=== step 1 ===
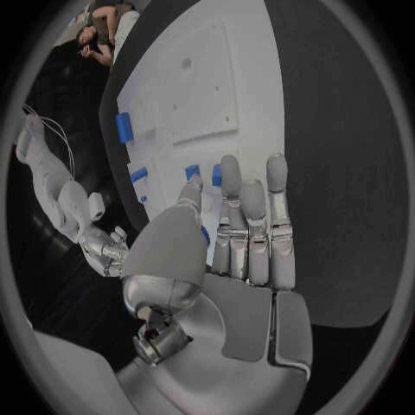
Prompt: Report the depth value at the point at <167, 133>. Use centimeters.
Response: ~16.6 cm

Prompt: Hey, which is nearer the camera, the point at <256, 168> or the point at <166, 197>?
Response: the point at <256, 168>

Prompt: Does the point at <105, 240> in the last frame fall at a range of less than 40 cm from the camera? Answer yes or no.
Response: yes

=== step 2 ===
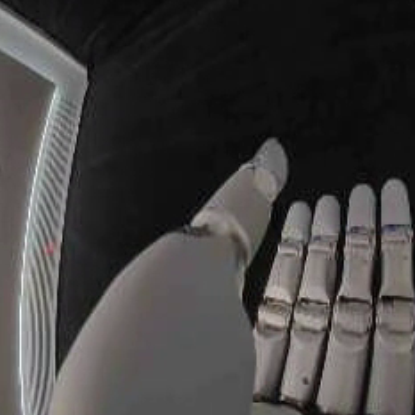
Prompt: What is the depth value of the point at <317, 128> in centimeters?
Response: ~59.0 cm

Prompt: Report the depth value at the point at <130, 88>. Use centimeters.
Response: ~115.2 cm

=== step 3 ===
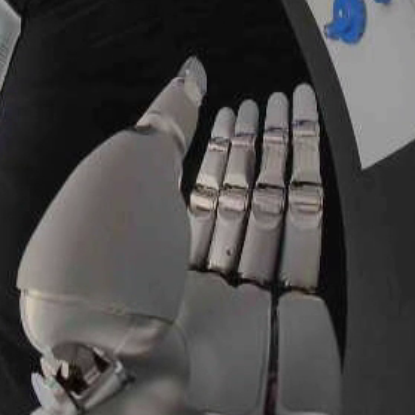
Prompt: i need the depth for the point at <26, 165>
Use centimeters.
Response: ~67.6 cm

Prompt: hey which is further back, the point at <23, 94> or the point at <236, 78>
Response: the point at <23, 94>

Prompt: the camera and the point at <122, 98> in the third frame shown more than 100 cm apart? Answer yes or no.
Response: no

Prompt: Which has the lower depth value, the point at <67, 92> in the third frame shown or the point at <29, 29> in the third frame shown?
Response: the point at <67, 92> in the third frame shown

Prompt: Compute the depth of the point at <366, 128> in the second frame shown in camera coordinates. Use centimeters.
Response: ~51.0 cm

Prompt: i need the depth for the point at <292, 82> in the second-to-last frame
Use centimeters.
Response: ~66.2 cm

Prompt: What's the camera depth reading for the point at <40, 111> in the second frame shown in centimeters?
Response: ~125.3 cm

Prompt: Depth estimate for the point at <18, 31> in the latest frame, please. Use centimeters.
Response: ~79.9 cm

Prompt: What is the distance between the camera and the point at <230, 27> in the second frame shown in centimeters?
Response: ~86.1 cm

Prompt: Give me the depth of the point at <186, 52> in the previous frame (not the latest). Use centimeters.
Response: ~96.9 cm

